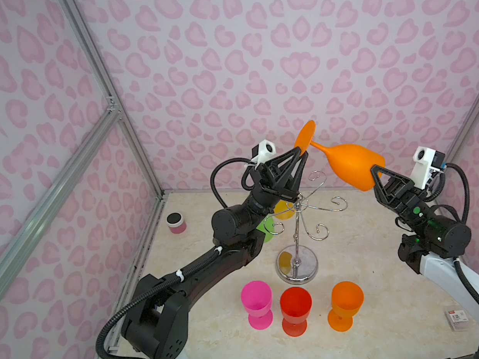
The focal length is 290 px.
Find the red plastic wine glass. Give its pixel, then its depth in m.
(295, 304), 0.785 m
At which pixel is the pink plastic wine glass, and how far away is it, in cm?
(257, 297), 79.3 cm
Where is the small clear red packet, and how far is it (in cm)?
(458, 319), 85.0 cm
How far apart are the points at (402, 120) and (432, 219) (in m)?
0.580
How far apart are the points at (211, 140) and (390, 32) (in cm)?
67.2
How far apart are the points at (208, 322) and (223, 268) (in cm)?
40.3
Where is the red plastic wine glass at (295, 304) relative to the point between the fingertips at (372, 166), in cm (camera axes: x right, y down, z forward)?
-13.9, 33.8, 22.2
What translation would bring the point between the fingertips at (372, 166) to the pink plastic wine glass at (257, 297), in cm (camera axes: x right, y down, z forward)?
-24.5, 32.0, 23.0
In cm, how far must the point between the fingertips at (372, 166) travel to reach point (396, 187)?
6.4
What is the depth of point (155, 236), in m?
1.099
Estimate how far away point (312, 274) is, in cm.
96.5
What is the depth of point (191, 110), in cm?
98.7
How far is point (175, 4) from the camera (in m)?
0.766
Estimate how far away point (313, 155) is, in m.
1.138
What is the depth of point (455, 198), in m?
1.142
